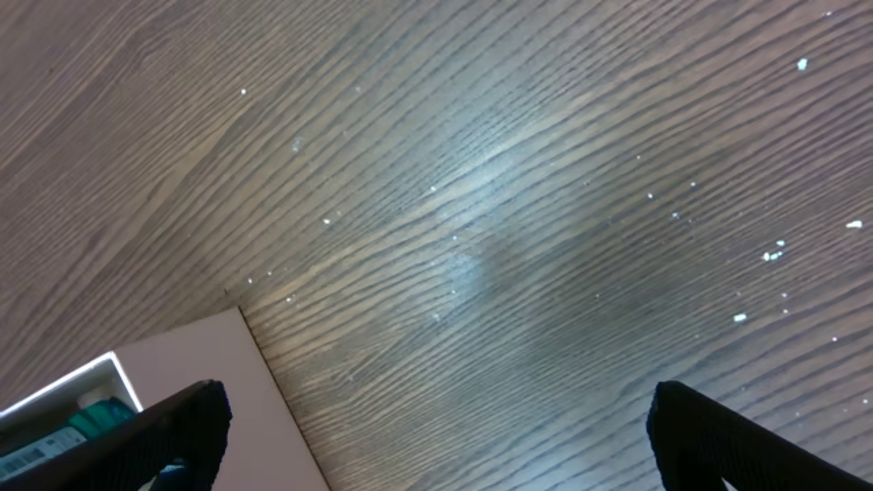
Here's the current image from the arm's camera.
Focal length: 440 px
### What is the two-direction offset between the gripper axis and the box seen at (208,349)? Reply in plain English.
Move the gripper 14.6 centimeters left and 10.9 centimeters down.

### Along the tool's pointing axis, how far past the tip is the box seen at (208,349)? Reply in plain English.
15.7 centimeters from the fingertips.

